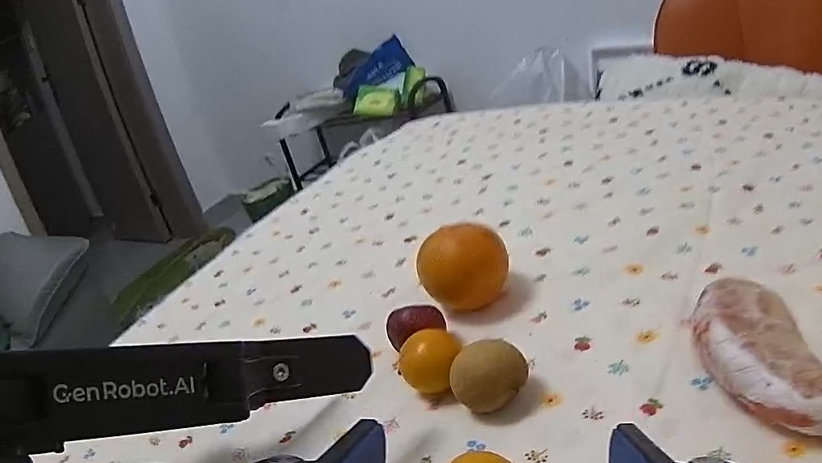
### Width across the brownish fruit at (488,373), please.
0.024 m

### depth from camera for the brownish fruit at (488,373)
0.211 m

